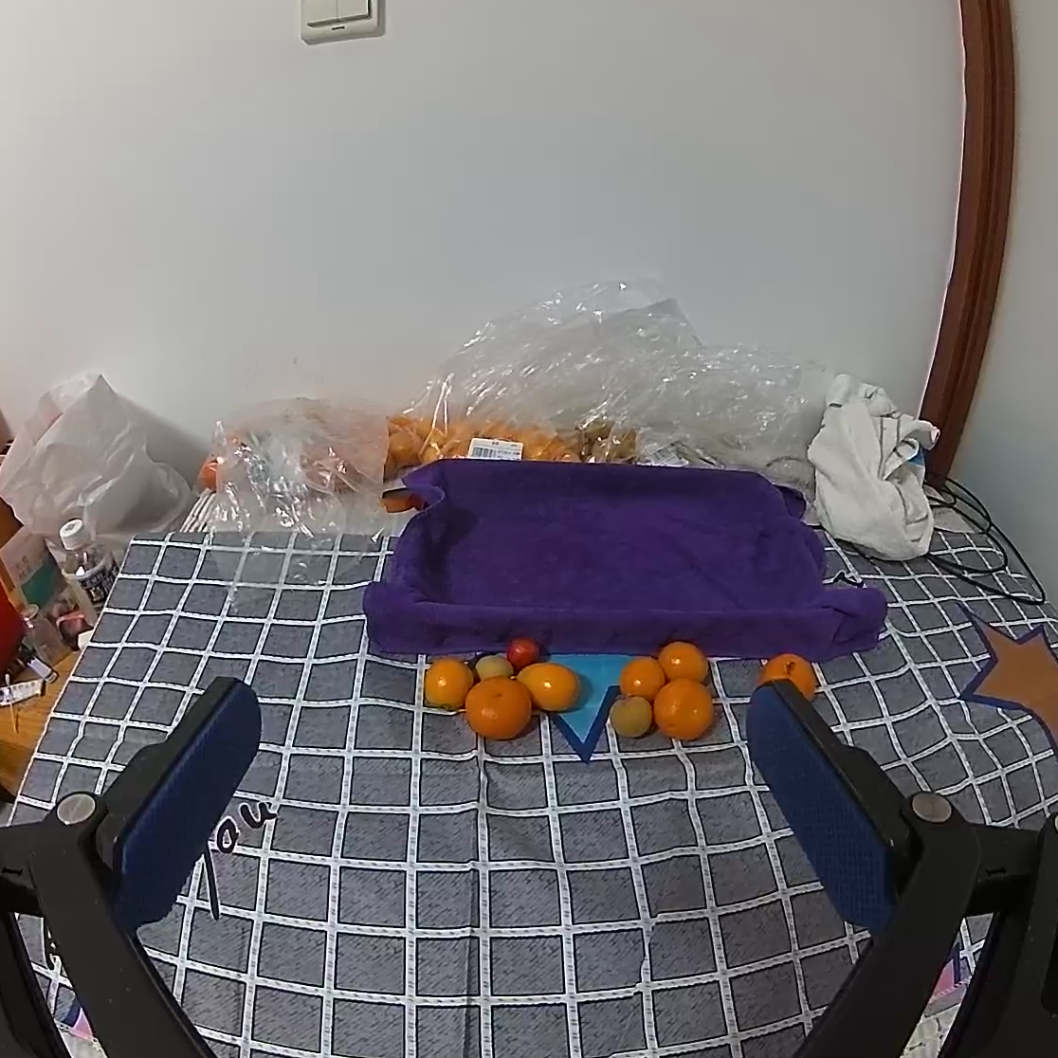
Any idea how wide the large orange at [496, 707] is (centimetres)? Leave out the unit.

4.1

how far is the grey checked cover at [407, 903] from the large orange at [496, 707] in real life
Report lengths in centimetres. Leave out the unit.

13.3

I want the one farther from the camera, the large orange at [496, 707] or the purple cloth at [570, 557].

purple cloth

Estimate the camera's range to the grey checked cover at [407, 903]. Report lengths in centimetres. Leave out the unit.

25.7

